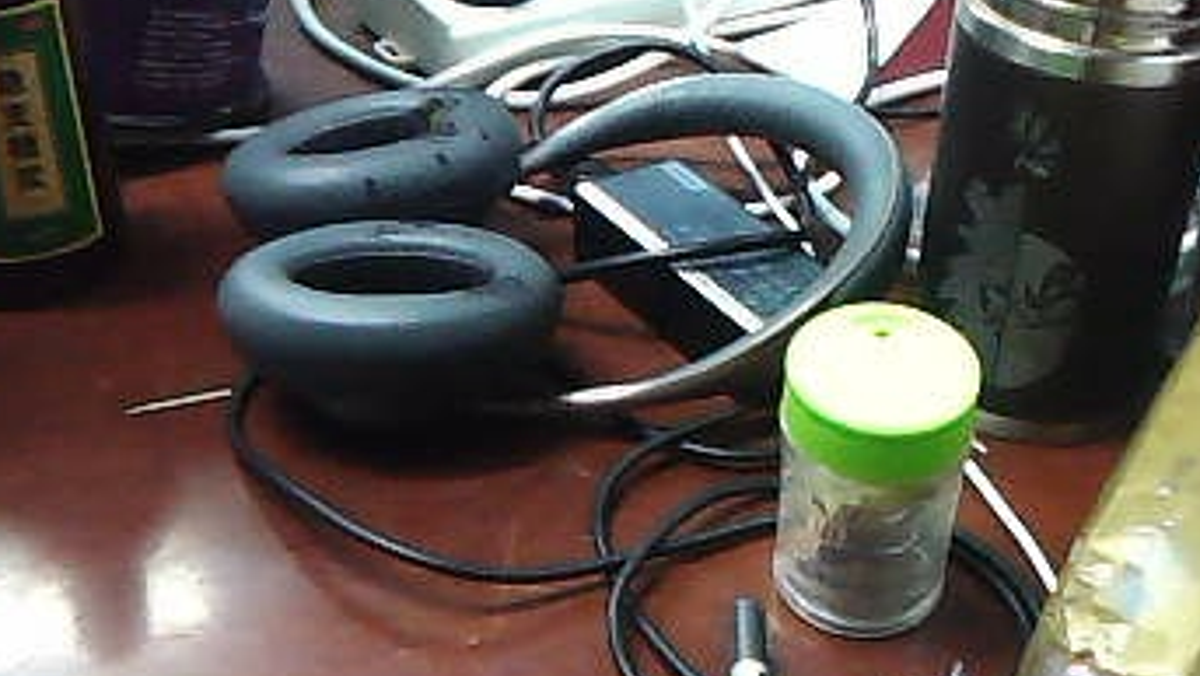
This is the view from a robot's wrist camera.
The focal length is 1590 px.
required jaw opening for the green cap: 5cm.
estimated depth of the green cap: 40cm.
